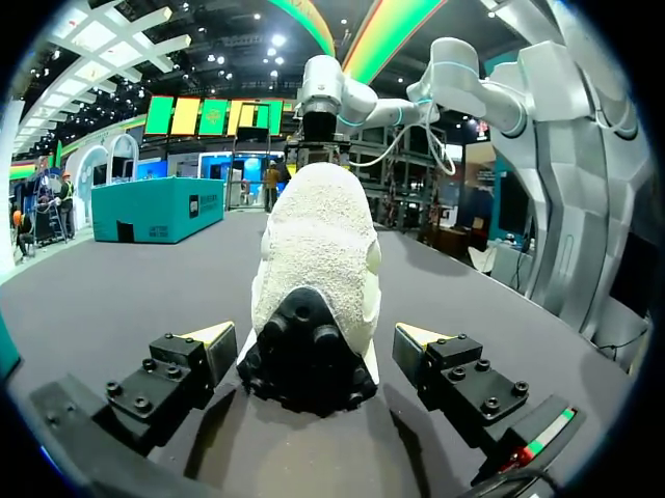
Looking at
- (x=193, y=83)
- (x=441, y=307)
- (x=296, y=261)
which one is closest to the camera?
(x=296, y=261)

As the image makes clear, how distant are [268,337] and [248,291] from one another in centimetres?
17.0

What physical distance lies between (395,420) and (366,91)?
2.085ft

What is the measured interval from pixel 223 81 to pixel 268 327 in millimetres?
6250

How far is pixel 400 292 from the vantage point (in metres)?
0.266

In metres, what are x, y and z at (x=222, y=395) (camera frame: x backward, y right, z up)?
(-0.099, -0.061, -0.088)

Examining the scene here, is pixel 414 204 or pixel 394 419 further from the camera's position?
pixel 414 204

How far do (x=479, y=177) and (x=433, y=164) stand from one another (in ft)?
5.815

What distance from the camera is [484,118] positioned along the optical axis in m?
0.377

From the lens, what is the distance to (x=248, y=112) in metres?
2.274

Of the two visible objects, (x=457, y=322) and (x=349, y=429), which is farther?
(x=457, y=322)

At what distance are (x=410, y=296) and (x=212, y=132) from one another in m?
5.526

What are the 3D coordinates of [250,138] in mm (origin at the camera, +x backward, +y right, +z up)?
(-2346, -911, 1347)

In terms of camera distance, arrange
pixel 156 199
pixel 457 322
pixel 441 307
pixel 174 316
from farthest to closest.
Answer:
pixel 156 199, pixel 441 307, pixel 457 322, pixel 174 316

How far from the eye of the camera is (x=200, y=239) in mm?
443

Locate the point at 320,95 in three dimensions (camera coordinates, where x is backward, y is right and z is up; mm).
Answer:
(-384, -10, 322)

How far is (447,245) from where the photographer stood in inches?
127.40

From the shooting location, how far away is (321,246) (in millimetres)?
86

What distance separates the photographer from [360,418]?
0.095 m

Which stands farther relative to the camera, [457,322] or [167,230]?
[167,230]

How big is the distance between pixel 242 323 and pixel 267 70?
592.3cm

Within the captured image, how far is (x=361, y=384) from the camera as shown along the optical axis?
4.04 inches

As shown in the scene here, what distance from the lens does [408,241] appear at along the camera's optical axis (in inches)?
24.22
